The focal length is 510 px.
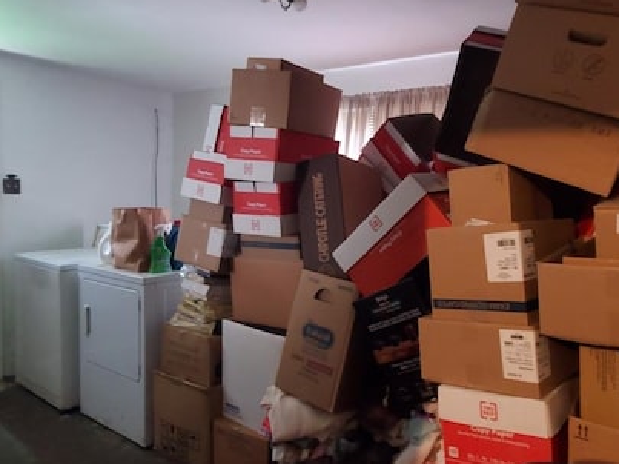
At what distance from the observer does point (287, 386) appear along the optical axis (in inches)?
72.9

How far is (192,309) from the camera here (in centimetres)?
260

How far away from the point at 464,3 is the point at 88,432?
9.82ft

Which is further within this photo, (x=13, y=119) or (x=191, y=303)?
(x=13, y=119)

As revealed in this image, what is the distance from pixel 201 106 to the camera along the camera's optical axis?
4.52 meters

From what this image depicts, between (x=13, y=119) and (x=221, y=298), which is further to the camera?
(x=13, y=119)

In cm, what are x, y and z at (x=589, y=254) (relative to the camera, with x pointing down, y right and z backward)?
(6, 70, -136)

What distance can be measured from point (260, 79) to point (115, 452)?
2.02 meters

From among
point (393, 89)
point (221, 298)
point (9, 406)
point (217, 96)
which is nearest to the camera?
point (221, 298)

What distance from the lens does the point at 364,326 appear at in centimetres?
179

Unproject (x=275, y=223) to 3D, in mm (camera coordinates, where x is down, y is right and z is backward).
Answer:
(-36, -147, -2169)

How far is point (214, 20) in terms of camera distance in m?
2.72

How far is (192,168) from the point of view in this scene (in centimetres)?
247

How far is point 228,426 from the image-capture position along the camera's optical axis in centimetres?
235

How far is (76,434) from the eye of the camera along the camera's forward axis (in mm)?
2760

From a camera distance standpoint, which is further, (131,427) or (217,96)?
(217,96)

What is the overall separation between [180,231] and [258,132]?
71 centimetres

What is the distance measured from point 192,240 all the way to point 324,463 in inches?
47.8

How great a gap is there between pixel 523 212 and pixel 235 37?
7.22 ft

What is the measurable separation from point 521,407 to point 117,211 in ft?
7.47

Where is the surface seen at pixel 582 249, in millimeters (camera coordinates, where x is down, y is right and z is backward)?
(46, 703, -1385)

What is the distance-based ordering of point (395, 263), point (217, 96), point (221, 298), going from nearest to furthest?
point (395, 263), point (221, 298), point (217, 96)

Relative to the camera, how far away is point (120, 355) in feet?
8.94
